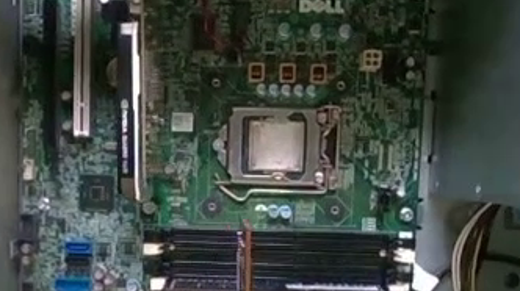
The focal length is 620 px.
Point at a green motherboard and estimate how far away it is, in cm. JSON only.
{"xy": [284, 71], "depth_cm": 36.5}
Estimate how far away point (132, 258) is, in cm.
38.8
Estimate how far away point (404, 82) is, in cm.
36.8
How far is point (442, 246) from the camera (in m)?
0.386
